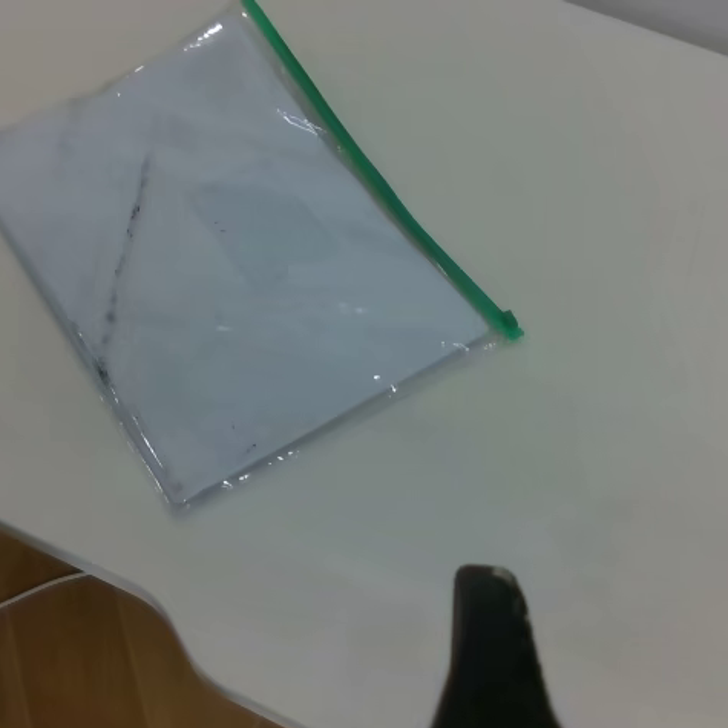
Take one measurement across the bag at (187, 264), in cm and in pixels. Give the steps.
Actual span: about 22.7 cm
Opposite edges: (69, 338), (352, 162)
Span in pixels = sqrt((352 - 69)^2 + (338 - 162)^2) = 333 px
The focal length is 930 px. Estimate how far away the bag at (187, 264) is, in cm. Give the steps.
Depth = focal length * actual span / span in pixels = 930 * 22.7 / 333 = 63.4 cm
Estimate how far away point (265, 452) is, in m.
0.520
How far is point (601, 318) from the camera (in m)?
0.582
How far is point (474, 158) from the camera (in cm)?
65.1
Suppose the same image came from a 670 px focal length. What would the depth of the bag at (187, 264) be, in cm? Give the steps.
Depth = focal length * actual span / span in pixels = 670 * 22.7 / 333 = 45.7 cm
